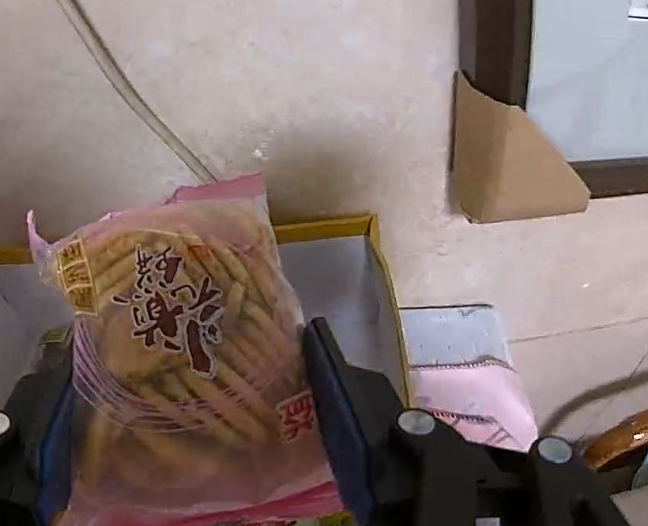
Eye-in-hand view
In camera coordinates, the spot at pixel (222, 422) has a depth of ten centimetres.
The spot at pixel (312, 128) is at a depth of twenty-nine centimetres.
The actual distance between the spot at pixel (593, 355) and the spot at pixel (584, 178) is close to thirty-two centimetres.
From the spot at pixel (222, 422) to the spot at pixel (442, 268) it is thirty-one centimetres.
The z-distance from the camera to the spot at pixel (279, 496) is ten centimetres.
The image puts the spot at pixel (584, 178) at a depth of twenty-seven centimetres.
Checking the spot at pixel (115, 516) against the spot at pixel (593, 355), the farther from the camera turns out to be the spot at pixel (593, 355).
